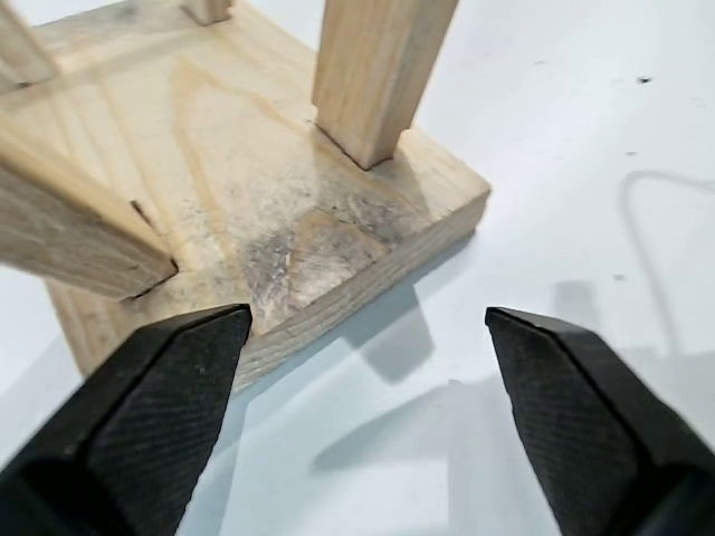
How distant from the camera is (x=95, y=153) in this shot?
136mm

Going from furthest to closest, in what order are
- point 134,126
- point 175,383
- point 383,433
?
point 134,126
point 383,433
point 175,383

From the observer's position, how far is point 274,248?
0.114 metres

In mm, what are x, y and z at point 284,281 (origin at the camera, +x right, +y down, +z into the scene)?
(-26, -3, 109)

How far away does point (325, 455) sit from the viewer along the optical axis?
10.7 cm

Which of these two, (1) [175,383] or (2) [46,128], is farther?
(2) [46,128]

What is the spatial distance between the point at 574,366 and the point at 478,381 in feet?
0.190

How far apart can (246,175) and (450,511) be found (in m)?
0.134

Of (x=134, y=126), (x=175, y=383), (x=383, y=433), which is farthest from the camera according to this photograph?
(x=134, y=126)

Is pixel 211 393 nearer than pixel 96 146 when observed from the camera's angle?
Yes

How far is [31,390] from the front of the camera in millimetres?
116

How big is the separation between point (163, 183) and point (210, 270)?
0.046m

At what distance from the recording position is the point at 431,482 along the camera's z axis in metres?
0.103

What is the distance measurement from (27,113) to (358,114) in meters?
0.148

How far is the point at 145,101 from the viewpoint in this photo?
15.4cm

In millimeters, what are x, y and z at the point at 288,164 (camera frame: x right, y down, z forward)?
(-30, -51, 134)

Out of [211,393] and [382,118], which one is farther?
[382,118]

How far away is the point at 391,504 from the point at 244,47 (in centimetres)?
22.2

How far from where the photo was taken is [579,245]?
141 mm

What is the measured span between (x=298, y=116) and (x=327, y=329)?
0.097m

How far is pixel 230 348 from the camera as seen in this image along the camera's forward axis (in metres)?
0.086

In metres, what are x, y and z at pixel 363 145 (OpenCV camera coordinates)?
(0.000, -0.056, 0.129)

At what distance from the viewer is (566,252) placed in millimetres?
140
